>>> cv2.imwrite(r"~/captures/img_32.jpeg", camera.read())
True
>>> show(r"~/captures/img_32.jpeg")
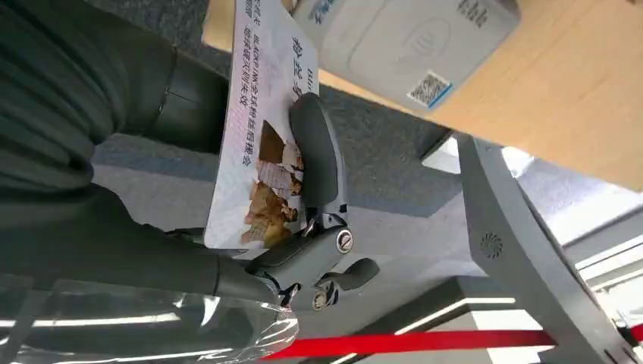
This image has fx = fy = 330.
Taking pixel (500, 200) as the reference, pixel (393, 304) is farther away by 2.2 metres.
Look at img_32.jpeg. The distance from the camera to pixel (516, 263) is 1.1 metres.
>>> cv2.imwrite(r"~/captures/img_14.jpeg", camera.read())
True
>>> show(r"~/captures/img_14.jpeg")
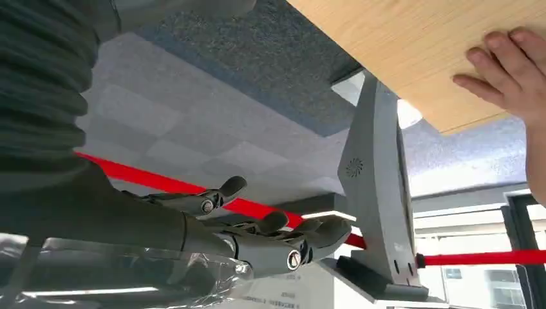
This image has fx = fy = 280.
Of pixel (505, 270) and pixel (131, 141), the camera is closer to pixel (131, 141).
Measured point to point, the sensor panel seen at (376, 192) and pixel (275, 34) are 0.8 metres apart.
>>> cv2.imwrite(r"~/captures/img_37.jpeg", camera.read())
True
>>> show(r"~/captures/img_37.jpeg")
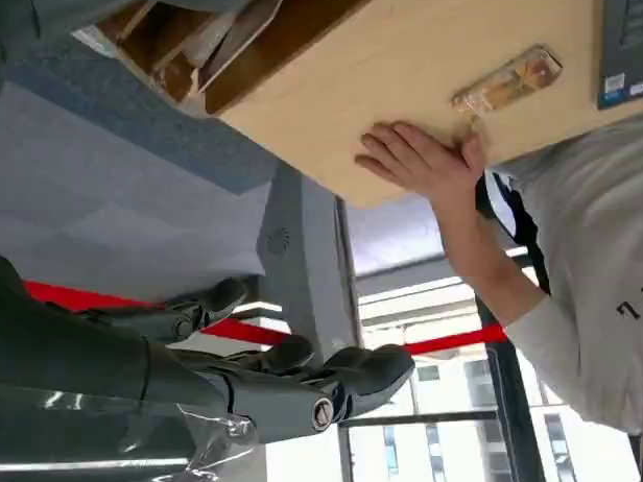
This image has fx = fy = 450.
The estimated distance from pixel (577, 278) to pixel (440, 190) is 0.4 metres.
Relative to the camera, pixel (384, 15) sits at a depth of 0.4 metres.
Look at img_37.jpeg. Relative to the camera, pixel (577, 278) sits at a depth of 0.8 metres.
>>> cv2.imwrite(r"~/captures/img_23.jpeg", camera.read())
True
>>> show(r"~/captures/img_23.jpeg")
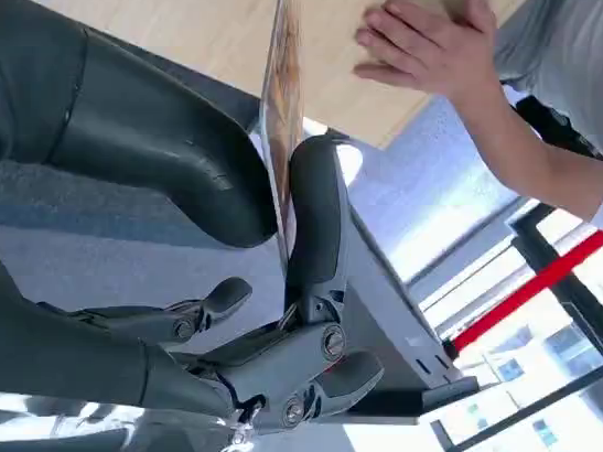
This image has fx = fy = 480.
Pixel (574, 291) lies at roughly 3.1 metres from the camera.
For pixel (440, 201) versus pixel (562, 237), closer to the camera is pixel (440, 201).
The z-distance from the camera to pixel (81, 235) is 1.6 metres.
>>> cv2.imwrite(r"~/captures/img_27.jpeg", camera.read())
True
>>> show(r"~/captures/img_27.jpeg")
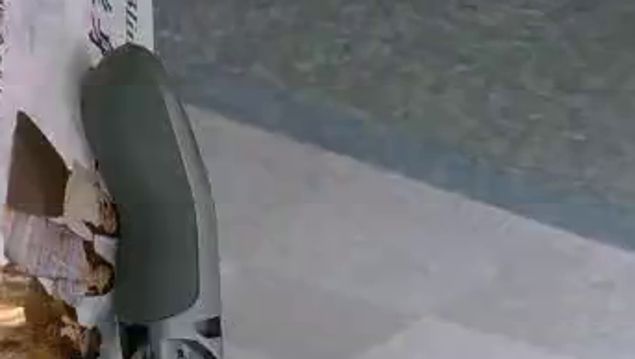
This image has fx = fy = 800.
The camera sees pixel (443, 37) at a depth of 1.3 metres.
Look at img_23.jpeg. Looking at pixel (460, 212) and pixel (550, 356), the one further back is pixel (550, 356).
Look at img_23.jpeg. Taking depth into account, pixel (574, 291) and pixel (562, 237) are 0.5 metres apart.
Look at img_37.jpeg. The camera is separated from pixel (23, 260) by 2.7 metres.
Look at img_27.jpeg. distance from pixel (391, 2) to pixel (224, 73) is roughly 0.3 metres
